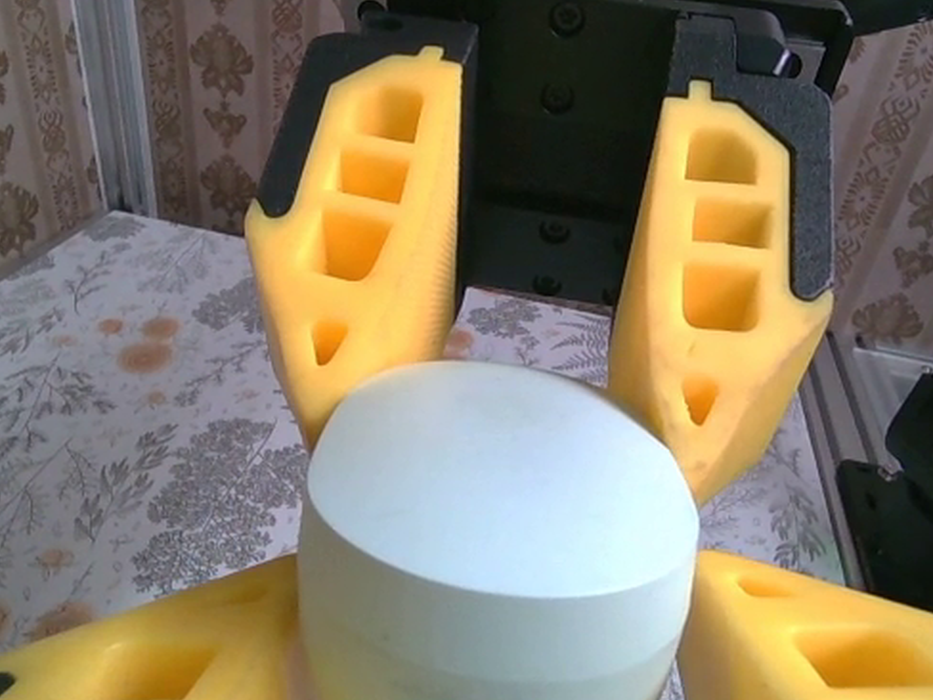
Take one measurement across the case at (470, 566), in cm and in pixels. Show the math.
True span ~ 3.7 cm
Edge pixels: (299, 566), (694, 566)
Apparent span = 694 - 299 = 395 px
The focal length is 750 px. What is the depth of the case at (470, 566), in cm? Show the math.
Depth = focal length * true span / apparent span = 750 * 3.7 / 395 = 7.0 cm
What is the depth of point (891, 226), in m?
0.688
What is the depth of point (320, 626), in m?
0.067
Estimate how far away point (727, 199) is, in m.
0.107
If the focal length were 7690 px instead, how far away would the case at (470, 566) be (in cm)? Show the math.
Depth = focal length * true span / apparent span = 7690 * 3.7 / 395 = 72.0 cm
